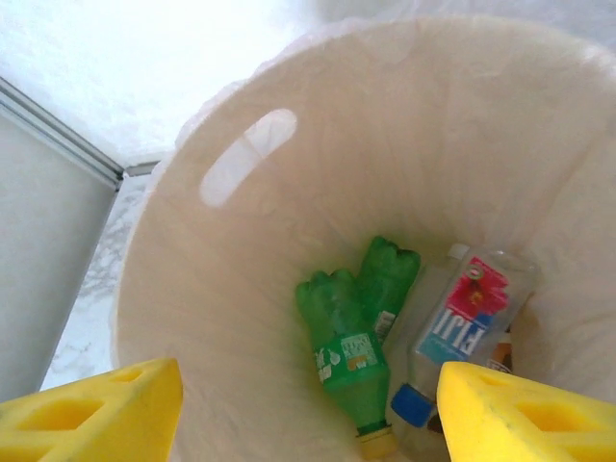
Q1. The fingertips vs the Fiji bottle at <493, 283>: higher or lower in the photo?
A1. lower

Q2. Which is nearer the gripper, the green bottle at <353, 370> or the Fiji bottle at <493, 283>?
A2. the green bottle

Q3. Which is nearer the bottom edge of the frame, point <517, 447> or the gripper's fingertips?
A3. point <517, 447>

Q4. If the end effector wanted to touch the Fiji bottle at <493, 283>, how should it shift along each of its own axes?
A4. right by 151 mm, then down by 96 mm, then forward by 199 mm

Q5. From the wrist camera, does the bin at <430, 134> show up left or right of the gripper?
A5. right

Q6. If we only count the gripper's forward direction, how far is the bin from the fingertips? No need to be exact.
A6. 211 mm

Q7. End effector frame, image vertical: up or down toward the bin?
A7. up

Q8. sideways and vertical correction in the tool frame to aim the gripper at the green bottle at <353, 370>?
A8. right by 35 mm, then down by 157 mm

